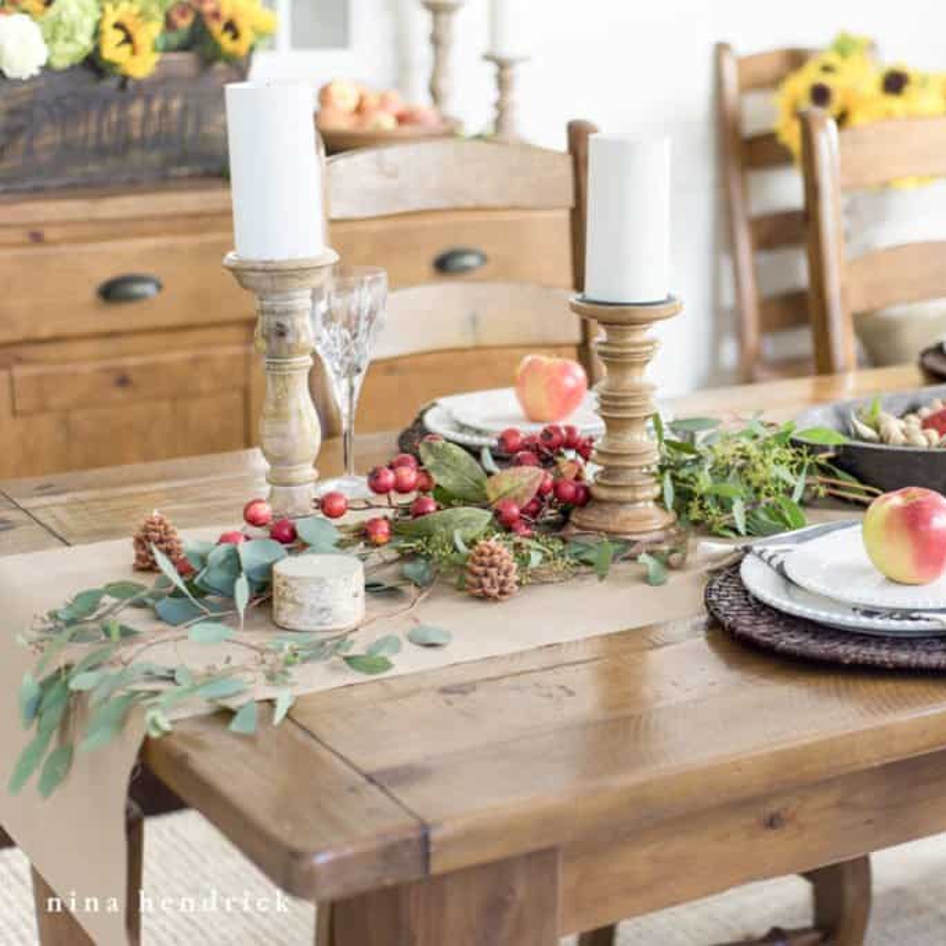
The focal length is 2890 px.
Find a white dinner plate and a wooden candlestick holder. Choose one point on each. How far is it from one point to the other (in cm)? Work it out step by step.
White dinner plate: at (869, 617), depth ≈ 240.5 cm
Wooden candlestick holder: at (286, 371), depth ≈ 264.5 cm
Difference in the image plane ≈ 56.1 cm
Depth difference = 264.5 − 240.5 = 24.0 cm
Total distance = √(difference in the image plane² + depth difference²) = √(56.1² + 24.0²) = 61.0 cm
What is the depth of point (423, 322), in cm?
347.0
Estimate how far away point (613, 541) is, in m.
2.649
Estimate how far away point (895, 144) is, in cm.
392.3
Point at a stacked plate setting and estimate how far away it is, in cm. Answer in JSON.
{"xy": [883, 600], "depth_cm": 242.6}
